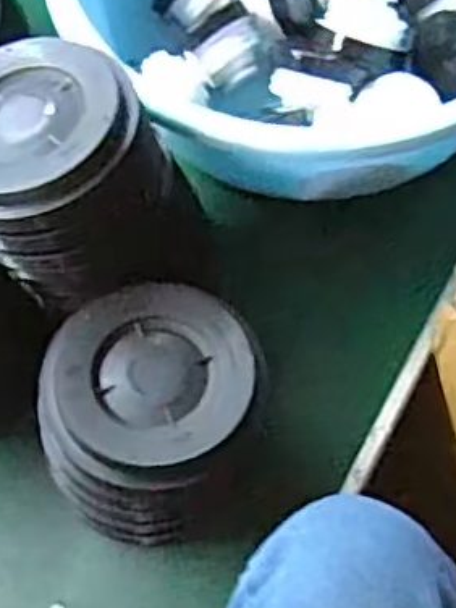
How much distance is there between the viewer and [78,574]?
593 millimetres

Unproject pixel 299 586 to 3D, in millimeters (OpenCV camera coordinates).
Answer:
(35, 135, 467)

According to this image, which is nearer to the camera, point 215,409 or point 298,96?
point 215,409

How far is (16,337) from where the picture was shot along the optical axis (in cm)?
62.2

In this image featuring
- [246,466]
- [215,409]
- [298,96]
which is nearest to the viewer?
[215,409]

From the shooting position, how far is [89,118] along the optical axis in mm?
510

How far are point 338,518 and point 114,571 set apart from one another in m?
0.17

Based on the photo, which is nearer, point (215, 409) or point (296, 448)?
point (215, 409)

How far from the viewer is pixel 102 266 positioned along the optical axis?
61.4 centimetres

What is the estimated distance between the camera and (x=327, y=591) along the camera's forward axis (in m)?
0.46

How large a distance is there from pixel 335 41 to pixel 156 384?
327mm

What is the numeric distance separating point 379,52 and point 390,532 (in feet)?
1.23

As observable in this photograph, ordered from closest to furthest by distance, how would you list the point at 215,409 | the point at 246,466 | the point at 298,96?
the point at 215,409
the point at 246,466
the point at 298,96

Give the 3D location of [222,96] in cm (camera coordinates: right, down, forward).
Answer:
(-0.4, -15.9, 71.5)

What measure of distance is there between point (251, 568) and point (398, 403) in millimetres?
172

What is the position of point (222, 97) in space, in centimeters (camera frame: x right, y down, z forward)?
(-0.4, -15.7, 71.4)

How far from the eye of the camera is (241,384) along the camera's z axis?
1.735 feet

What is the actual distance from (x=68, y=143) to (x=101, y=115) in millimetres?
23

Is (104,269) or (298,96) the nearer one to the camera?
(104,269)

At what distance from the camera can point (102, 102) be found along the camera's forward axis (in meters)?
0.51

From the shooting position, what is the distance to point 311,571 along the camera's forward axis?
470mm

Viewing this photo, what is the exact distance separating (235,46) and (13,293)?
258 mm

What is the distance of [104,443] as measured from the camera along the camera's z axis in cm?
51.2
